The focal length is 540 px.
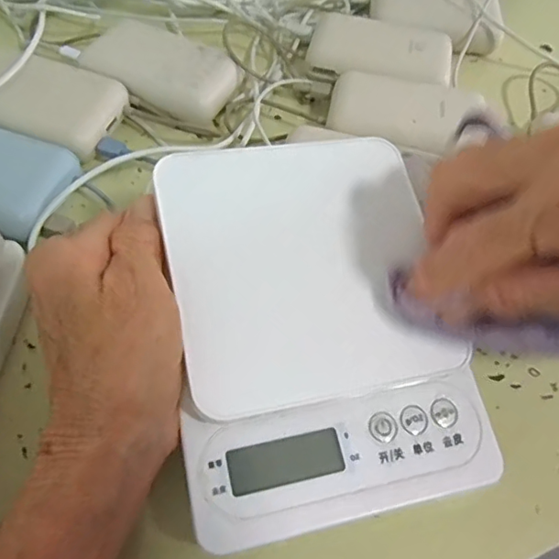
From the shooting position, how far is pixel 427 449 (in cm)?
23.2

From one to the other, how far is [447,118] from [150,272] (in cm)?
22.9

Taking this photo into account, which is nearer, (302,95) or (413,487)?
(413,487)

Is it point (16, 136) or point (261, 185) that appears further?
point (16, 136)

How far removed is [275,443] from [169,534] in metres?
0.061

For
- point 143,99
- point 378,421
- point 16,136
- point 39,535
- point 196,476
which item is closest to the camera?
point 39,535

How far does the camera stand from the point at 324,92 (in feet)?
1.227

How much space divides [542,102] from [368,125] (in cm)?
16.0

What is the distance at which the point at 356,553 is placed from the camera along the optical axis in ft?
0.764

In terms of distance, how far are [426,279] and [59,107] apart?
0.255 m

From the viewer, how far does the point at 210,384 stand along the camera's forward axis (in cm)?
21.0

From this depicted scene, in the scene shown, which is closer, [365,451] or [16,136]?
[365,451]

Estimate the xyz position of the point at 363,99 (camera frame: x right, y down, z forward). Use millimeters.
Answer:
(55, -118, 352)

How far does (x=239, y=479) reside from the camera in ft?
0.704

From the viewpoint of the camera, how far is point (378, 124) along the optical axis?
13.48 inches

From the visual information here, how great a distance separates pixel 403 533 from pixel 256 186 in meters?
0.170

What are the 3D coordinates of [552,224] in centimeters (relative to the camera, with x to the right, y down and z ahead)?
(8.9, -1.8, 17.6)

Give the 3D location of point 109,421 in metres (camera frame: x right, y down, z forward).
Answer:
(-0.058, 0.049, 0.185)

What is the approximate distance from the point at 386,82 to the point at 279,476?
0.269 meters

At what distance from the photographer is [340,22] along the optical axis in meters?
0.404

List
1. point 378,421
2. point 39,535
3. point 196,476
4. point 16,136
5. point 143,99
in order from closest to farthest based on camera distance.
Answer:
1. point 39,535
2. point 196,476
3. point 378,421
4. point 16,136
5. point 143,99

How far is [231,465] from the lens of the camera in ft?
0.708

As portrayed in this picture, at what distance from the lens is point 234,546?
0.204 metres
